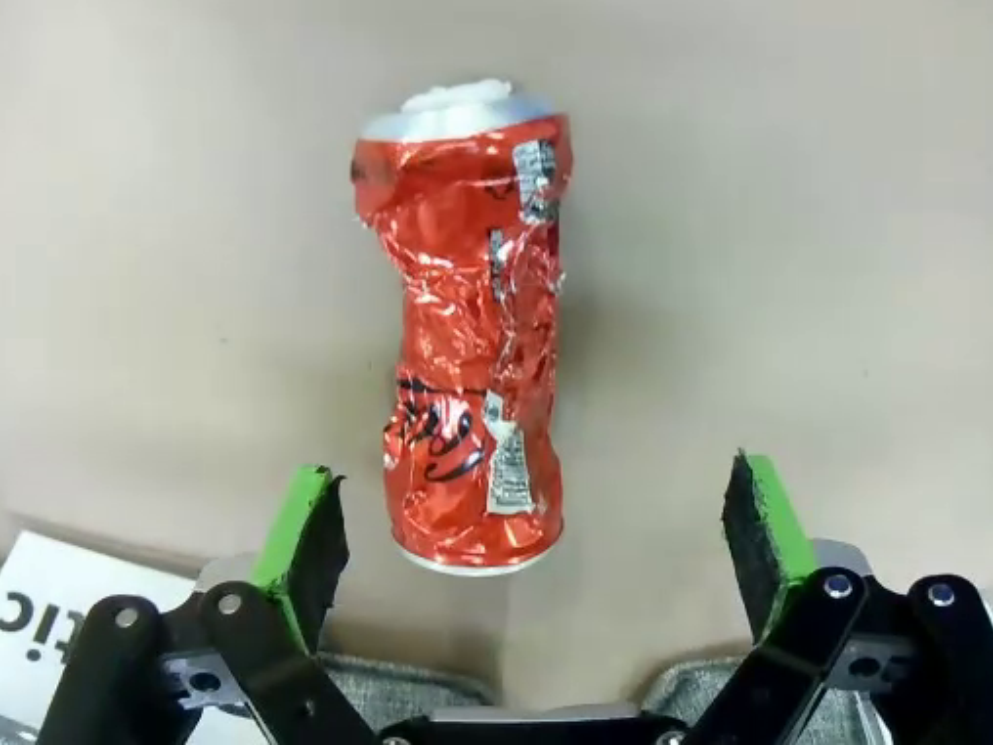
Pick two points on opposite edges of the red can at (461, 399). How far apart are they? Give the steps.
Actual span ≈ 12.8 cm
Edges: (461, 85), (461, 575)
Span in the image = 575 - 85 = 490 px
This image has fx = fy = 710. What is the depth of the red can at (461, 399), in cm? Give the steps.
Distance from the camera = focal length * actual span / span in the image = 710 * 12.8 / 490 = 18.5 cm
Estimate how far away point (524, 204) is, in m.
0.17
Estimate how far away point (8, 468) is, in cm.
20.6
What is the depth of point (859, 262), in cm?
23.5
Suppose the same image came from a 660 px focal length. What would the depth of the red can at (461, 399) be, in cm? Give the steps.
Distance from the camera = focal length * actual span / span in the image = 660 * 12.8 / 490 = 17.2 cm
